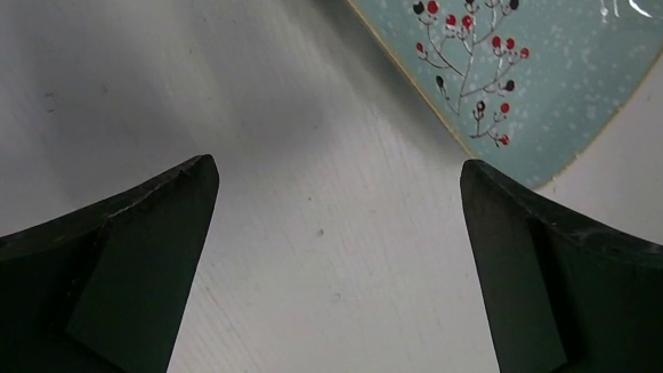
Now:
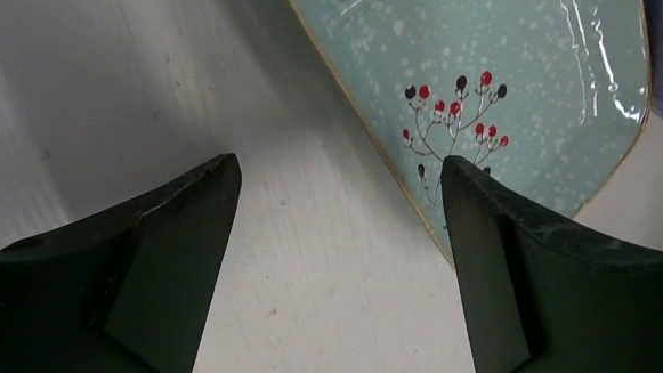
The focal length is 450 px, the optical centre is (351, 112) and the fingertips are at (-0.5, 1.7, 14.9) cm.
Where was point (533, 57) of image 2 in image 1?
out of view
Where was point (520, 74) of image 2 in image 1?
out of view
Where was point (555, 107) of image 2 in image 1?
[574, 16]
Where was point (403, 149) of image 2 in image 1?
[418, 61]
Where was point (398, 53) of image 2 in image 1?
out of view
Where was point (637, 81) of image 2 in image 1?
out of view
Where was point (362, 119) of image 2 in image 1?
[371, 29]
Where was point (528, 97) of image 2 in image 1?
[543, 7]
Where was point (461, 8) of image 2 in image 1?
out of view
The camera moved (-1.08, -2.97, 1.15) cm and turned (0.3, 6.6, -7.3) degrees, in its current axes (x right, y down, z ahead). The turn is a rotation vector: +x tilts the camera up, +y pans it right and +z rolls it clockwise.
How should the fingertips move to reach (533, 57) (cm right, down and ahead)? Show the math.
Match in image 1: out of view, so can't triangulate
Estimated depth ≈ 19.2 cm
Right of the camera = (x - centre x) · depth / focal length = (533 - 351) · 19.2 / 450 = 7.8 cm
Down from the camera = (y - centre y) · depth / focal length = (57 - 112) · 19.2 / 450 = -2.3 cm
Offset = (right, down, depth) - fingertips = (7.8, -2.3, 19.2) - (-0.5, 1.7, 14.9) = (8.3, -4.0, 4.3) cm
Between the fingers? no
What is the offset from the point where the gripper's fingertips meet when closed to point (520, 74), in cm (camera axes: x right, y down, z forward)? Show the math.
Match in image 1: out of view, so can't triangulate
Estimated depth ≈ 19.2 cm
Right of the camera = (x - centre x) · depth / focal length = (520 - 351) · 19.2 / 450 = 7.2 cm
Down from the camera = (y - centre y) · depth / focal length = (74 - 112) · 19.2 / 450 = -1.6 cm
Offset = (right, down, depth) - fingertips = (7.2, -1.6, 19.2) - (-0.5, 1.7, 14.9) = (7.7, -3.3, 4.3) cm
Between the fingers? no
